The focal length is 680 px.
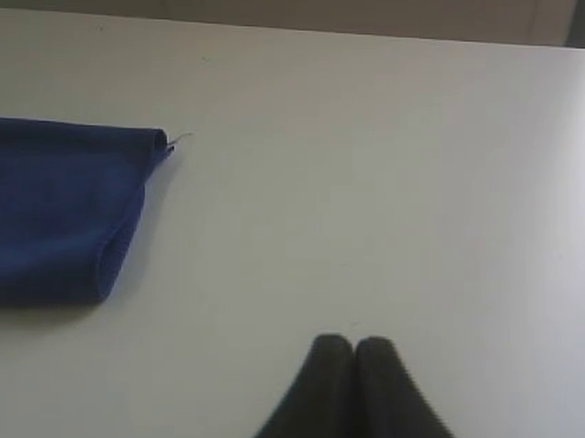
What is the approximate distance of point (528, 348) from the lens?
0.35 meters

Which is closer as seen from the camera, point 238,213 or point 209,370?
point 209,370

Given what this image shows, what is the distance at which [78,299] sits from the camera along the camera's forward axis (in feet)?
1.23

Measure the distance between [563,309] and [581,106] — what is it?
28.4 cm

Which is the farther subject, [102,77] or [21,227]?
[102,77]

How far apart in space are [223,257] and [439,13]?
0.62 metres

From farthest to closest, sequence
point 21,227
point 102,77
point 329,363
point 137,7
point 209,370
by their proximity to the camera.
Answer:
point 137,7, point 102,77, point 21,227, point 209,370, point 329,363

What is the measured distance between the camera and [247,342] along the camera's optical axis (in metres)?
0.35

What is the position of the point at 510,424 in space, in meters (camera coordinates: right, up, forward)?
(0.100, -0.094, 0.309)

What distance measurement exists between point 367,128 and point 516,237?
16.9 centimetres

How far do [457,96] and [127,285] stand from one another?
1.150 ft

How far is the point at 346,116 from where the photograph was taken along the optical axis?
0.57 metres

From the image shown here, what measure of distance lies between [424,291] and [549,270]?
8.1 centimetres

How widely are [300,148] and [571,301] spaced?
231 mm

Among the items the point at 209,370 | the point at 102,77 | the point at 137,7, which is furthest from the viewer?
the point at 137,7

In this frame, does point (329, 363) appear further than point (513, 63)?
No

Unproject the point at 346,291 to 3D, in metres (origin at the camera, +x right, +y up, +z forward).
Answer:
(0.030, -0.041, 0.386)

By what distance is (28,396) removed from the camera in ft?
1.07

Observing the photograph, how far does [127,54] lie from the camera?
0.67m

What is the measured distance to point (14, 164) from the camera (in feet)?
1.56

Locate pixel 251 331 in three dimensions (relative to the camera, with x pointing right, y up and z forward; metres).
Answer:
(-0.021, -0.058, 0.360)

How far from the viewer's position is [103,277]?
0.38 meters

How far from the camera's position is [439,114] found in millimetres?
572
